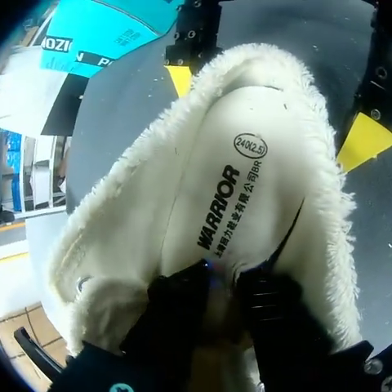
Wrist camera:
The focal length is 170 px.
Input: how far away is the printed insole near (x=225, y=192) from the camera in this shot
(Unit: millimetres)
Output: 90 millimetres
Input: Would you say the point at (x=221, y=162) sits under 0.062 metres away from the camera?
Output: no
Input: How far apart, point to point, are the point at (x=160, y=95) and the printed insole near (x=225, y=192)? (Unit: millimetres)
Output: 118 millimetres
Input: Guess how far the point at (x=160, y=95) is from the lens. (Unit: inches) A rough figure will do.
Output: 6 inches
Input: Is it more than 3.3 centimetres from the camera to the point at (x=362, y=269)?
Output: yes
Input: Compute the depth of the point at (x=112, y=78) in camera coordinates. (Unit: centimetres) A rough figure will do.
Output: 20 centimetres
